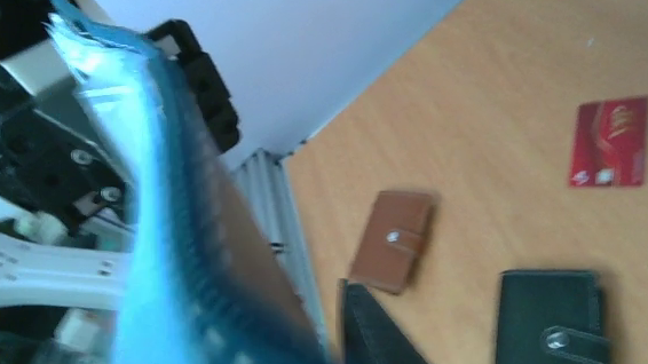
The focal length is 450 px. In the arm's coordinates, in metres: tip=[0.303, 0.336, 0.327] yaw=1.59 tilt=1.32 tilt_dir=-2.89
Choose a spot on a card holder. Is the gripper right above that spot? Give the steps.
Card holder: at (552, 358)
Spot straight below the gripper: below the image
Offset right in the image ≈ -0.024 m
Offset up in the image ≈ 0.071 m
Image right, in the arm's axes = (cos(yaw), sin(yaw)) = (cos(1.59), sin(1.59)) = (-0.019, 1.000)
Image up, in the arm's axes = (-sin(yaw), cos(yaw)) = (-1.000, -0.019)
Move = offset right × image right + offset up × image up = -0.024 × (-0.019, 1.000) + 0.071 × (-1.000, -0.019) = (-0.071, -0.025) m
New position = tip + move = (0.303, 0.336) + (-0.071, -0.025) = (0.232, 0.311) m
Distance to move = √((-0.071)² + (-0.025)²) = 0.075 m
Lined up (within 0.02 m)? 0.075 ≥ 0.02, so no
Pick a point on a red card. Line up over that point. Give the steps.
Red card: at (610, 143)
Spot straight below the gripper: below the image
Offset right in the image ≈ 0.080 m
Offset up in the image ≈ 0.223 m
Image right, in the arm's axes = (cos(yaw), sin(yaw)) = (cos(1.59), sin(1.59)) = (-0.019, 1.000)
Image up, in the arm's axes = (-sin(yaw), cos(yaw)) = (-1.000, -0.019)
Move = offset right × image right + offset up × image up = 0.080 × (-0.019, 1.000) + 0.223 × (-1.000, -0.019) = (-0.225, 0.076) m
New position = tip + move = (0.303, 0.336) + (-0.225, 0.076) = (0.078, 0.412) m
Distance to move = √((-0.225)² + 0.076²) = 0.237 m
Lined up before moving (within 0.02 m)? 0.237 ≥ 0.02, so no
